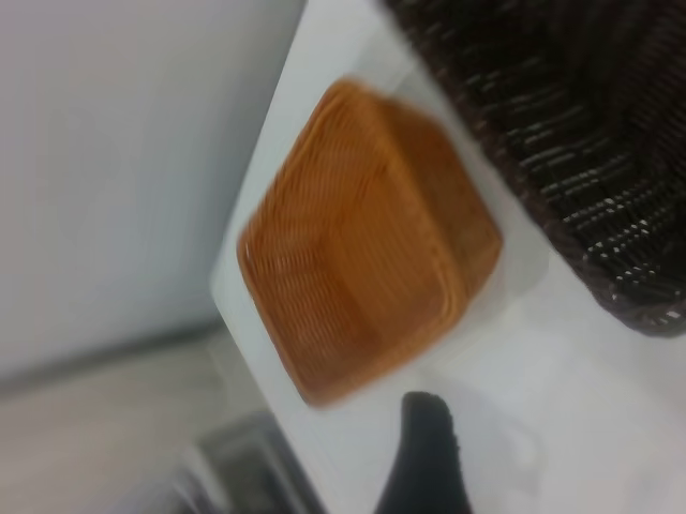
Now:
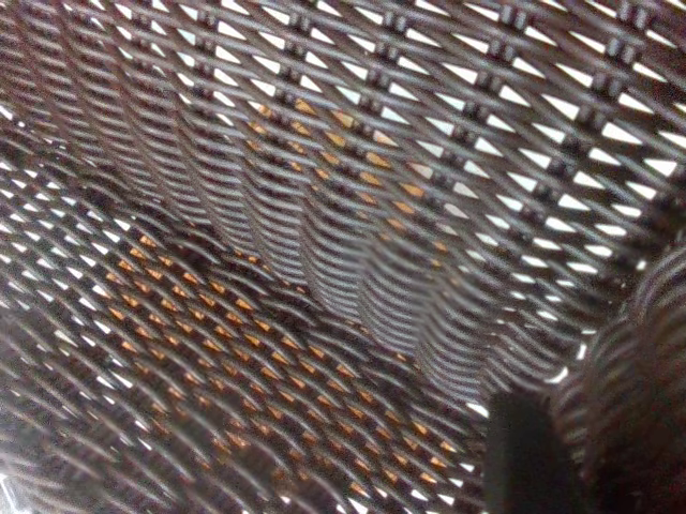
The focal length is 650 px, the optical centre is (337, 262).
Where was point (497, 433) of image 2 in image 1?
on the gripper
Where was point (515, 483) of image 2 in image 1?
on the gripper
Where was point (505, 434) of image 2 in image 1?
on the gripper
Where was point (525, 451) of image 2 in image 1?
on the gripper
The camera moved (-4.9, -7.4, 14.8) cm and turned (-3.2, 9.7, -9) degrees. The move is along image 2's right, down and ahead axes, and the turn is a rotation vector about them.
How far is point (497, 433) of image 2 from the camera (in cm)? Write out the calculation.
Same point in image 1: it moves with the camera, so can't triangulate
Depth ≈ 10.9 cm
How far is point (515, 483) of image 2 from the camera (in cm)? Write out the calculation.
Same point in image 1: it moves with the camera, so can't triangulate
Depth ≈ 9.1 cm
